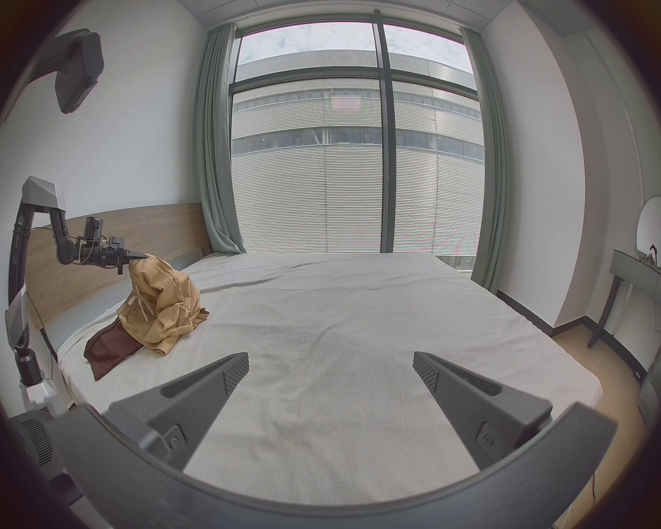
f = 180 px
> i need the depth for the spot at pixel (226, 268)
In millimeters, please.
approx. 1102 mm
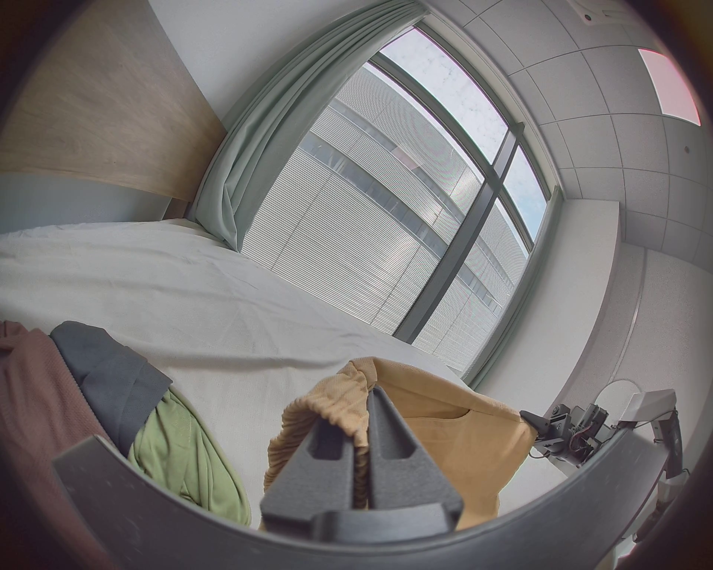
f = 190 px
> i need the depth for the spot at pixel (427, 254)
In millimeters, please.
approx. 1376 mm
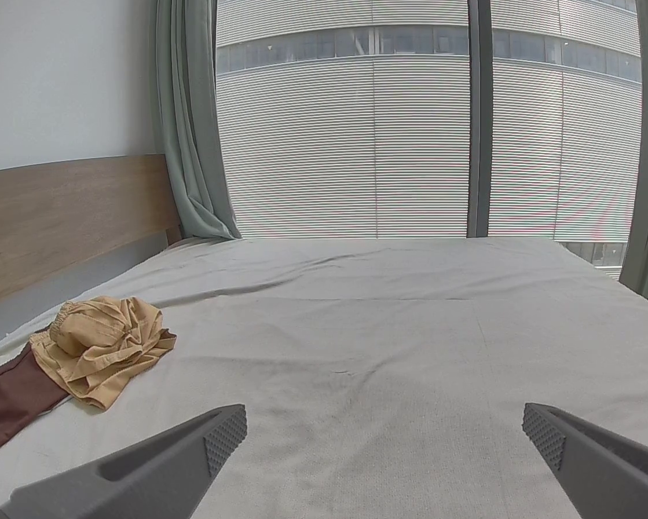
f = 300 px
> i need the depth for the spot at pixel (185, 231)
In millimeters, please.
approx. 1611 mm
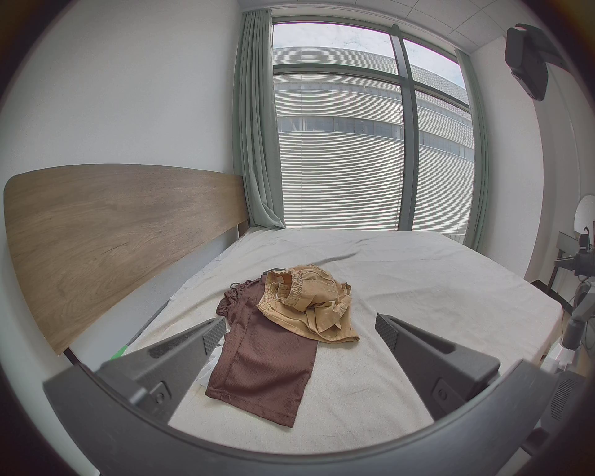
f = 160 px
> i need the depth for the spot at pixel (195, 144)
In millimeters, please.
approx. 711 mm
